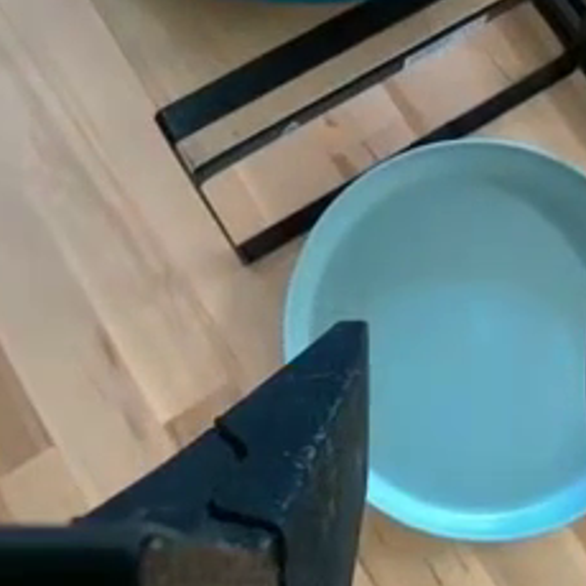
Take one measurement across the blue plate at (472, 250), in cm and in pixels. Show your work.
Actual size ≈ 18.5 cm
Opposite edges: (392, 515), (545, 156)
Size in pixels = √((545 - 392)² + (515 - 156)²) = 390 px
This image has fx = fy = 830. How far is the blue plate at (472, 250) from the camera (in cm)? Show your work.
Distance = focal length × actual size / size in pixels = 830 × 18.5 / 390 = 39.4 cm
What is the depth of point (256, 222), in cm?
40.9
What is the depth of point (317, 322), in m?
0.397
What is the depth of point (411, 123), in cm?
43.0
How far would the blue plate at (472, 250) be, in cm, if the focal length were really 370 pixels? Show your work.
Distance = focal length × actual size / size in pixels = 370 × 18.5 / 390 = 17.6 cm
